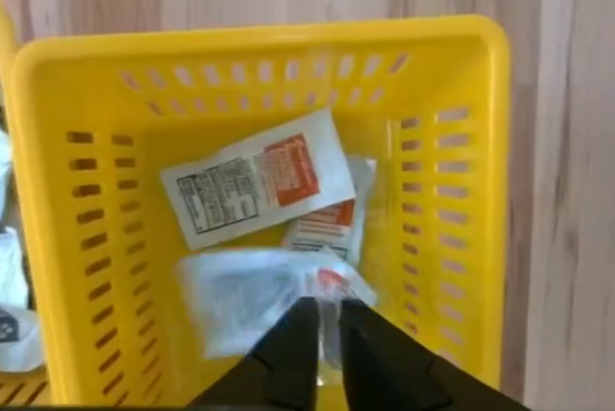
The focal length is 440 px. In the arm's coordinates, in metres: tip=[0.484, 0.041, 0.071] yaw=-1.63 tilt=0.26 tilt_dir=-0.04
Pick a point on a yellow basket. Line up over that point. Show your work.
Yellow basket: pixel (450, 205)
Where the gripper would land: (321, 294)
Offset right in the image ≈ 0.035 m
Offset up in the image ≈ 0.029 m
Image right, in the arm's axes = (cos(yaw), sin(yaw)) = (cos(-1.63), sin(-1.63)) = (-0.059, -0.998)
Image up, in the arm's axes = (-sin(yaw), cos(yaw)) = (0.998, -0.059)
Move = offset right × image right + offset up × image up = 0.035 × (-0.059, -0.998) + 0.029 × (0.998, -0.059) = (0.027, -0.037) m
Goal = tip + move = (0.484, 0.041) + (0.027, -0.037) = (0.511, 0.004) m
Distance to move = √(0.027² + (-0.037)²) = 0.046 m
Lined up before moving (within 0.02 m)? 0.046 ≥ 0.02, so no
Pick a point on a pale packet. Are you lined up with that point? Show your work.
Pale packet: pixel (240, 295)
Where the gripper would land: (321, 294)
Offset right in the image ≈ -0.028 m
Offset up in the image ≈ -0.002 m
Image right, in the arm's axes = (cos(yaw), sin(yaw)) = (cos(-1.63), sin(-1.63)) = (-0.059, -0.998)
Image up, in the arm's axes = (-sin(yaw), cos(yaw)) = (0.998, -0.059)
Move = offset right × image right + offset up × image up = -0.028 × (-0.059, -0.998) + (-0.002) × (0.998, -0.059) = (0.000, 0.028) m
Goal = tip + move = (0.484, 0.041) + (0.000, 0.028) = (0.484, 0.069) m
Distance to move = √(0.000² + 0.028²) = 0.028 m
Lined up (within 0.02 m)? 0.028 ≥ 0.02, so no
